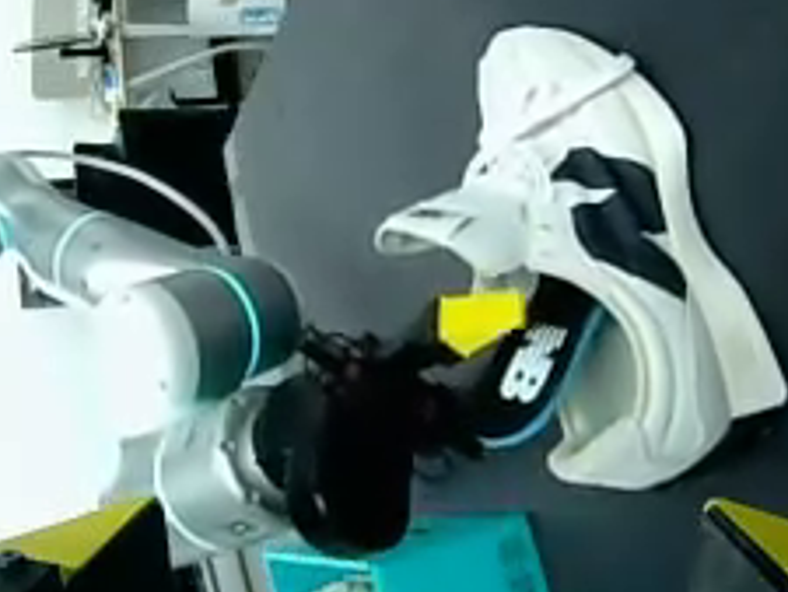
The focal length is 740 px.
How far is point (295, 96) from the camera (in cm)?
93.1
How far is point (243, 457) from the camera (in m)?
0.424
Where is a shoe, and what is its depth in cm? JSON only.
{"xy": [576, 180], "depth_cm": 37.1}
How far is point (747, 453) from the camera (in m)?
0.371
